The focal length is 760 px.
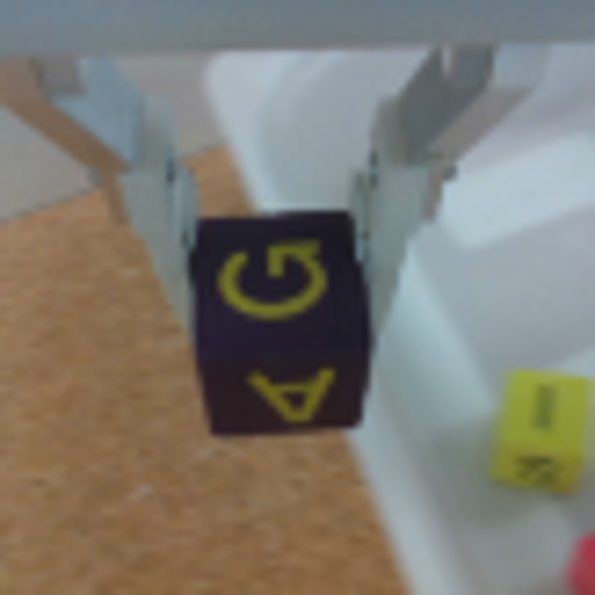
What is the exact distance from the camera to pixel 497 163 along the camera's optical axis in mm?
425

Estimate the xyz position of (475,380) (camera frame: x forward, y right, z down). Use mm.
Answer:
(354, 82, 39)

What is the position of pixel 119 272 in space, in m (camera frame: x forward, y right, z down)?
(0.420, -0.097, -0.014)

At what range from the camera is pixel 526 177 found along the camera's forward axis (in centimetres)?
41.6

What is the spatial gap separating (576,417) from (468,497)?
0.195 ft

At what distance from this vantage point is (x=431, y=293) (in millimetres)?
381

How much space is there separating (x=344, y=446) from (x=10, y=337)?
7.22 inches

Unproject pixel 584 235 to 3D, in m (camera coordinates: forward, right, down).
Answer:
(0.388, 0.145, -0.031)

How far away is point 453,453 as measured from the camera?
0.34 m

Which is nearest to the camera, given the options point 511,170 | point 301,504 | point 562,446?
point 562,446

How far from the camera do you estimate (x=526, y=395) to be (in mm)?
318

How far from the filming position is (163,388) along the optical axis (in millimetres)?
381

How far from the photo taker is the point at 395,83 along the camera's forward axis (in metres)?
0.40

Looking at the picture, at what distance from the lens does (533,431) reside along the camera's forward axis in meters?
0.31

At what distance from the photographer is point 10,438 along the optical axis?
1.240ft

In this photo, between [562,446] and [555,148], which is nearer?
[562,446]

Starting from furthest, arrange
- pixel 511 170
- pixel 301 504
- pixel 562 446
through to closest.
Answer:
1. pixel 511 170
2. pixel 301 504
3. pixel 562 446

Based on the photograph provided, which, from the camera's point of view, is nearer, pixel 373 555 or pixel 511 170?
pixel 373 555

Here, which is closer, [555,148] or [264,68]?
[264,68]

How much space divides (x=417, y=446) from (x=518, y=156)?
0.18 meters

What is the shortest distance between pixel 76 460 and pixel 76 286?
9.8 cm

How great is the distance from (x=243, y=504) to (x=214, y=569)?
3.1 cm

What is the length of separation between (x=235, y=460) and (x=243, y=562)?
0.152 feet
